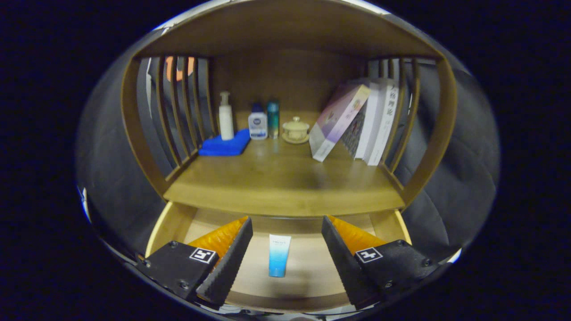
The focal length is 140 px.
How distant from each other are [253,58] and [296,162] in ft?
1.320

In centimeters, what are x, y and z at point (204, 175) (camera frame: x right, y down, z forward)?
(-20.0, 3.6, 29.5)

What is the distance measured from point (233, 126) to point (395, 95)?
0.493 m

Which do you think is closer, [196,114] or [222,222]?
[222,222]

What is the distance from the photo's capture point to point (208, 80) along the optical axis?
0.332 m

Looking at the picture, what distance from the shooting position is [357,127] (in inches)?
13.57

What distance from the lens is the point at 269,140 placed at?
464mm

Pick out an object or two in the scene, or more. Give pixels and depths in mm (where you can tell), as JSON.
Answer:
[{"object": "wooden worktop", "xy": [285, 178], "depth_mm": 299}, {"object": "pulled-out wooden drawer", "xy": [308, 272]}, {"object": "black-and-white square marker", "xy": [203, 255], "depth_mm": 57}, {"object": "lidded cup", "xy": [295, 129], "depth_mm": 399}, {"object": "blue-and-white tube", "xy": [279, 255], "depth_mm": 230}]

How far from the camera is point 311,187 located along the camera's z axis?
27.6 cm

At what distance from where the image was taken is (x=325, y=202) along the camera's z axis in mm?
242

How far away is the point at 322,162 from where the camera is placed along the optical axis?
35.3 centimetres

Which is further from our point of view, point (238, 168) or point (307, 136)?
point (307, 136)

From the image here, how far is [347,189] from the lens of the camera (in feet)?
0.881

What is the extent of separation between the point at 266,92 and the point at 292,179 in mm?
325

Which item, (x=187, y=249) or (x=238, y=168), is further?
(x=238, y=168)

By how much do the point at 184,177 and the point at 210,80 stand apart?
361mm

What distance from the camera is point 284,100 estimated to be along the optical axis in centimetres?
42.3

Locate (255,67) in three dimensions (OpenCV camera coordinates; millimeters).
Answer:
(-108, -344, 345)
